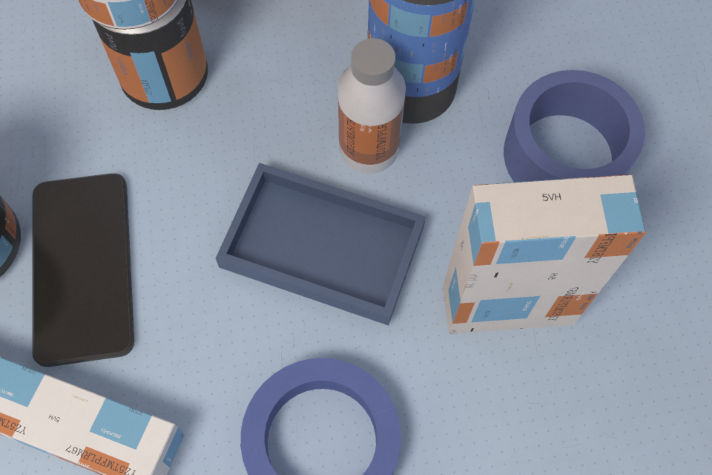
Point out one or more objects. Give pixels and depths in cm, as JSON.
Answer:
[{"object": "bottle", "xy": [371, 107], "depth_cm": 60.4}, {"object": "phone", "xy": [81, 271], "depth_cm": 64.3}]

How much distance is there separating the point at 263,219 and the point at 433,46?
184 mm

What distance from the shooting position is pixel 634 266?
2.157 ft

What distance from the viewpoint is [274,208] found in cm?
67.1

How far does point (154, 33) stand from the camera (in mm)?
617

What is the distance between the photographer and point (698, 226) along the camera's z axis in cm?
67.2

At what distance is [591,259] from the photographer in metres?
0.515

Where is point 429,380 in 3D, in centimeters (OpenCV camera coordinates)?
(5.3, 10.3, 62.1)

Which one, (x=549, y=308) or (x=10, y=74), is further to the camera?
(x=10, y=74)

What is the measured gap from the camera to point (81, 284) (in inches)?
25.15

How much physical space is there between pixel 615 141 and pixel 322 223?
0.242 m

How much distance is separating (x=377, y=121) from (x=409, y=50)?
56mm

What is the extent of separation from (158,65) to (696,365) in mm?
456

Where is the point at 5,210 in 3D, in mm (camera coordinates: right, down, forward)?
(-257, -20, 631)

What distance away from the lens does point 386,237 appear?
662mm

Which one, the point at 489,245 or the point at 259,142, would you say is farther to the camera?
the point at 259,142

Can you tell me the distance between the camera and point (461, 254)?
550 millimetres
